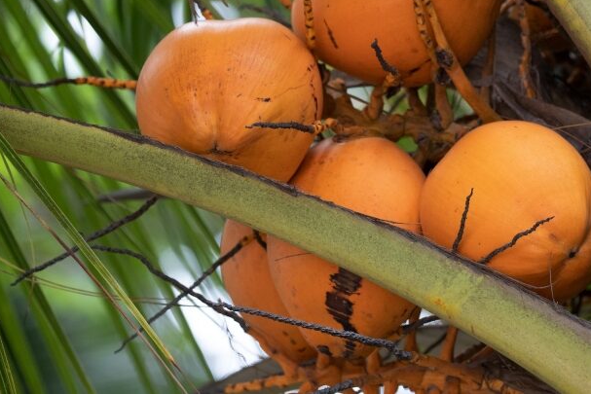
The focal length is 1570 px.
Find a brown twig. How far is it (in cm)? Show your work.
Location: (89, 238)
Edge pixels: (11, 285), (157, 199)
Apparent span = sqrt((157 - 11)^2 + (285 - 199)^2) = 169 px
Real span: about 16.8 cm
Depth = focal length * real span / apparent span = 1570 * 16.8 / 169 = 156.1 cm
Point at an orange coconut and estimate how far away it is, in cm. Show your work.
Location: (335, 285)
Edge pixels: (325, 353), (370, 137)
Apparent span = sqrt((370 - 325)^2 + (353 - 137)^2) = 221 px
Real span: about 21.8 cm
Depth = focal length * real span / apparent span = 1570 * 21.8 / 221 = 154.9 cm
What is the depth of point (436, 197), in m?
1.507
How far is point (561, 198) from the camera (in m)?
1.485
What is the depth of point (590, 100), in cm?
189.1
